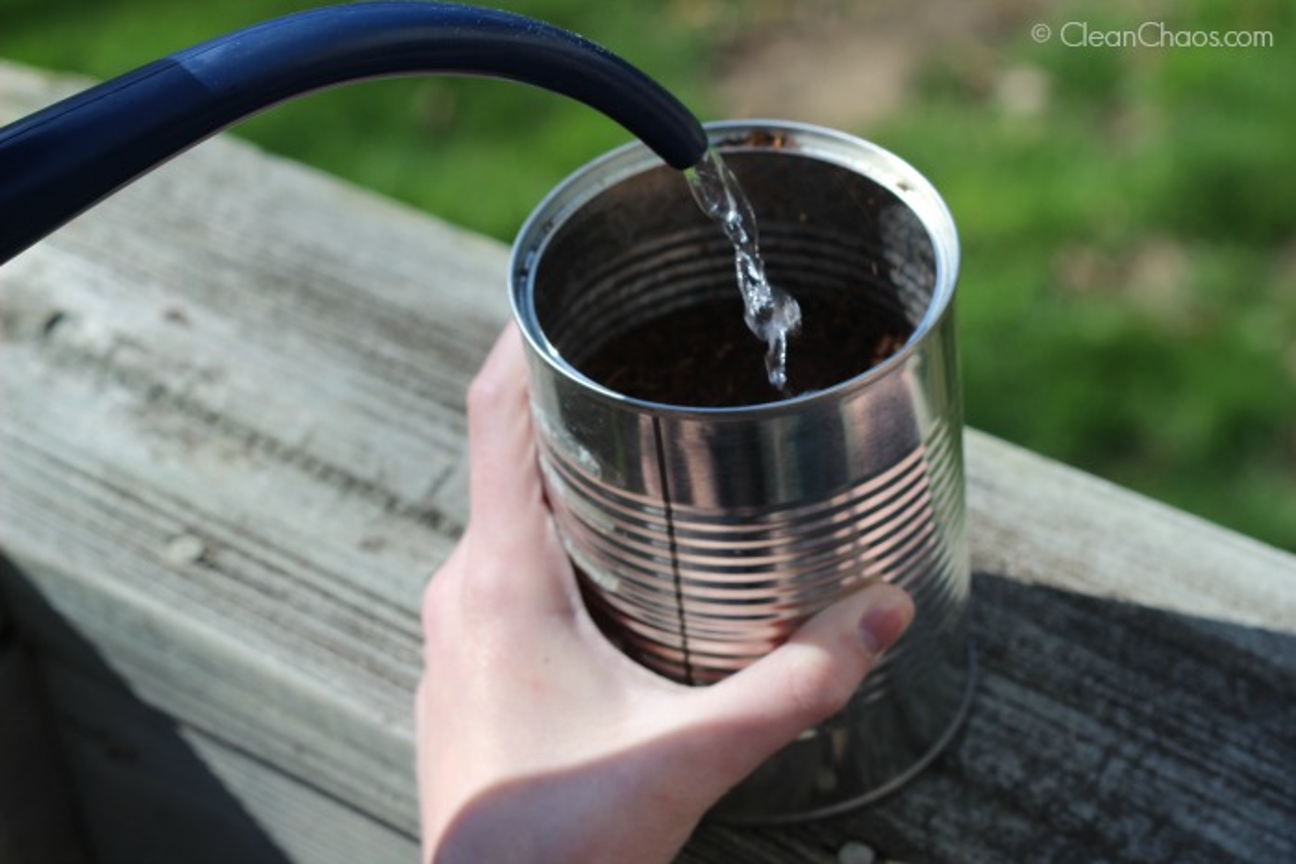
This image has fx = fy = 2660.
Q: Would a ruler show the tin can at (767,467) as wider than 0.03 m? (Y/N)
A: Y
Q: How long is the can rim physically? I need it in metres.
A: 0.08 m
Q: The tin can at (767,467) — real length? I need it in metres.
A: 0.12 m
